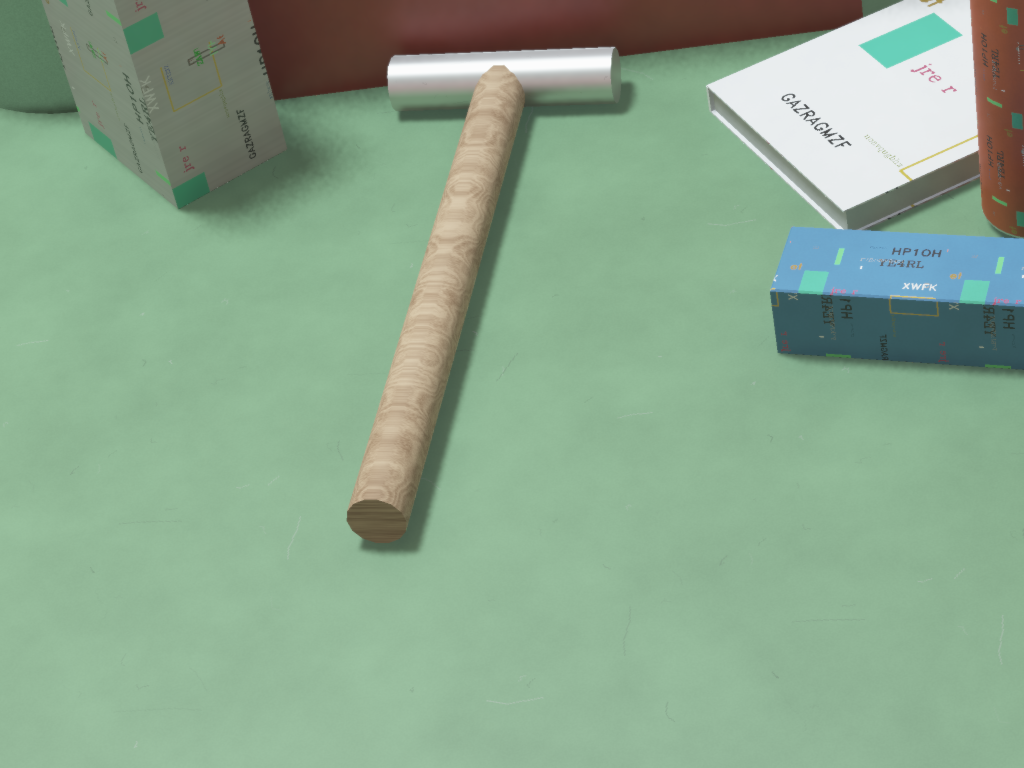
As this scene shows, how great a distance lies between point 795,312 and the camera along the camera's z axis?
110.0 centimetres

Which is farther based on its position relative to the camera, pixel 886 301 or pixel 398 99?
pixel 398 99

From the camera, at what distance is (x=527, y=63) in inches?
49.90

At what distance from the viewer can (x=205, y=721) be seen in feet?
3.322

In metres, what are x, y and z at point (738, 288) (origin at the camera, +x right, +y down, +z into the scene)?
(0.099, -0.042, 1.155)

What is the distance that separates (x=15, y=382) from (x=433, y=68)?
0.838 ft

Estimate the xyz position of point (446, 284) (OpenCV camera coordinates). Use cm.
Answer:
(-2.9, -4.3, 115.1)

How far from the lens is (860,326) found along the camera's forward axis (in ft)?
3.592

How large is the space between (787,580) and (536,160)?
12.18 inches

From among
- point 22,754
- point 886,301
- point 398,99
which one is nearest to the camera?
point 22,754

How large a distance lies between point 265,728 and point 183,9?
373 millimetres

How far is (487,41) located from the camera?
130.0 cm

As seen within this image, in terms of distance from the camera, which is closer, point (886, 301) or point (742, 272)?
point (886, 301)

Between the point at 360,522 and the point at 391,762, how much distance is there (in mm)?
119

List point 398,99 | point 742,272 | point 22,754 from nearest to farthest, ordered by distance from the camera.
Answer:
point 22,754 → point 742,272 → point 398,99

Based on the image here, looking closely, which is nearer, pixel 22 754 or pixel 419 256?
pixel 22 754

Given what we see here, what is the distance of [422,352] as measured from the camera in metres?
1.118

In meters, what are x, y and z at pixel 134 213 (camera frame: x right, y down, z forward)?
(-0.181, -0.082, 1.271)

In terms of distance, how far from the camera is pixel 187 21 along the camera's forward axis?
1219 mm

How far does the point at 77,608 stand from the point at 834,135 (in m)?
0.403

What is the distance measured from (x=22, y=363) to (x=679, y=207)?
30.6 centimetres

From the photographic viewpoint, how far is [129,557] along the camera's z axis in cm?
108.9

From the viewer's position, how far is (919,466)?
1054 mm
